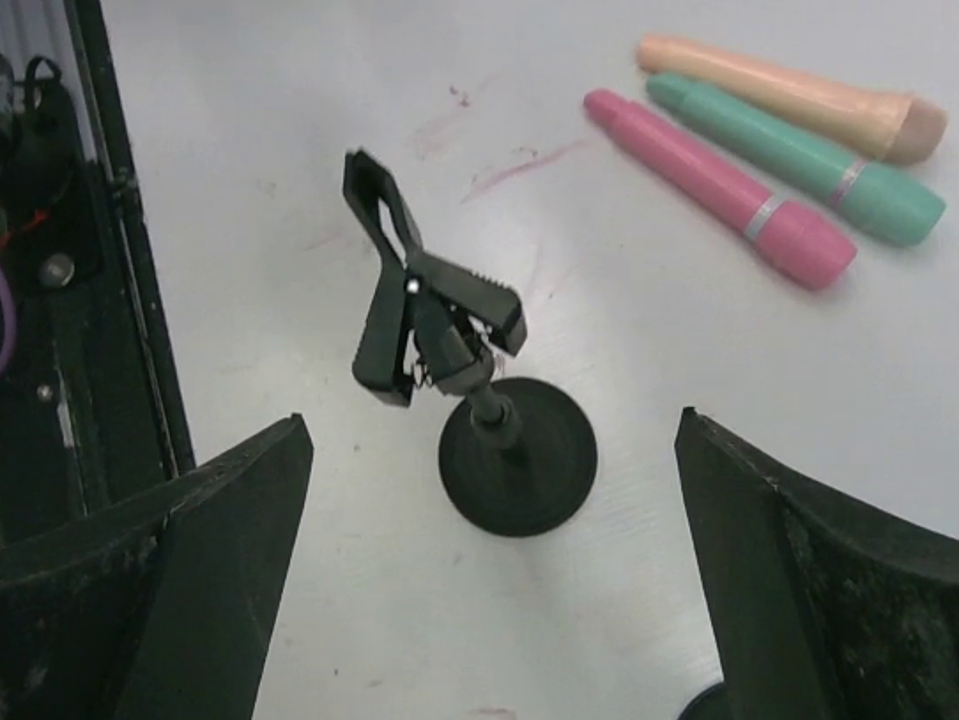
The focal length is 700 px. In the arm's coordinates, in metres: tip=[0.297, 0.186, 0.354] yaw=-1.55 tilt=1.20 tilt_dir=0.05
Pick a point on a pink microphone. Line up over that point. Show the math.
Pink microphone: pixel (793, 237)
Where the gripper would land: (552, 528)
Error right in the image ≈ 0.172 m
Error up in the image ≈ 0.187 m
Image right, in the arm's axes = (cos(yaw), sin(yaw)) = (cos(-1.55), sin(-1.55)) = (0.021, -1.000)
Image up, in the arm's axes = (-sin(yaw), cos(yaw)) = (1.000, 0.021)
Move = error right · image right + error up · image up = 0.172 · (0.021, -1.000) + 0.187 · (1.000, 0.021) = (0.191, -0.168) m
New position = tip + move = (0.297, 0.186) + (0.191, -0.168) = (0.488, 0.018) m
Distance to move = √(0.191² + (-0.168)²) = 0.254 m
Lined up already (within 0.02 m)? 0.254 ≥ 0.02, so no
